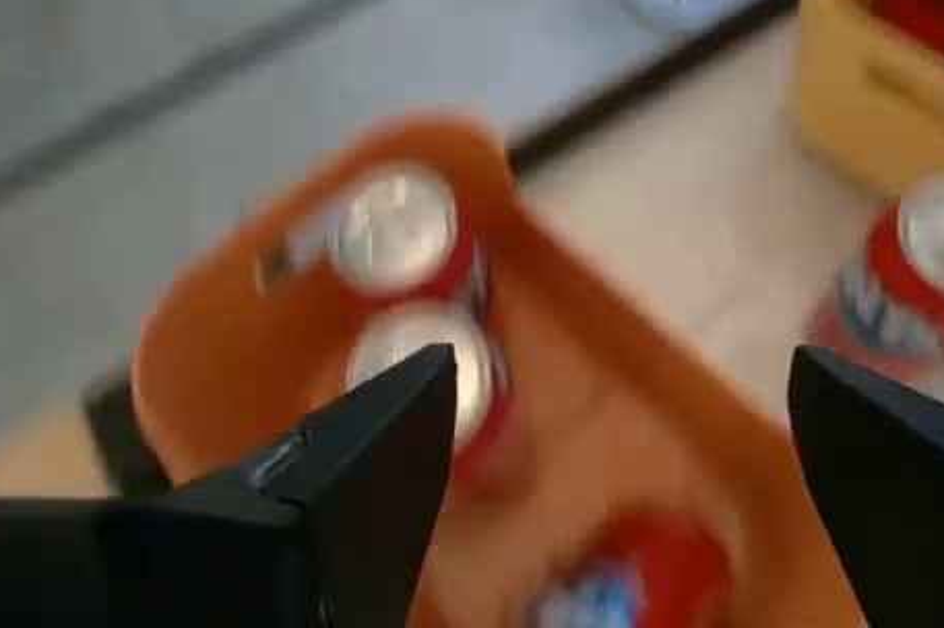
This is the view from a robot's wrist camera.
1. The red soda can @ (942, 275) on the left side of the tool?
No
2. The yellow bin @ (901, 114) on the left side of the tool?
No
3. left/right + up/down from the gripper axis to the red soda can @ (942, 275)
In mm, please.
It's 141 millimetres to the right and 35 millimetres down in the gripper's frame.
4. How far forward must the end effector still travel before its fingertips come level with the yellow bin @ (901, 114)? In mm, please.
249 millimetres or so.
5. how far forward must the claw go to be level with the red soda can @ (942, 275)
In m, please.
Still 0.139 metres.
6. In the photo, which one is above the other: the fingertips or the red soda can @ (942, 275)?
The red soda can @ (942, 275) appears above the fingertips in the photo.
